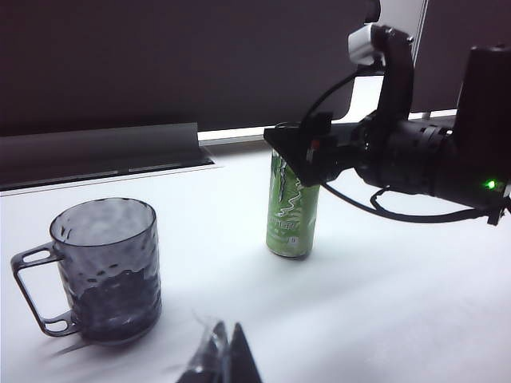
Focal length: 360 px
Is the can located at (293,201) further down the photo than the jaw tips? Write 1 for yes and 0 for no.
0.

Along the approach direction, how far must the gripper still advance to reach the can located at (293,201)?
I'd say 26 cm.

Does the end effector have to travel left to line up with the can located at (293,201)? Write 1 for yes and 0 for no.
0

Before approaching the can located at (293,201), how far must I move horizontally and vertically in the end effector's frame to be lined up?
The gripper should go 4 cm to the right and 11 cm down.

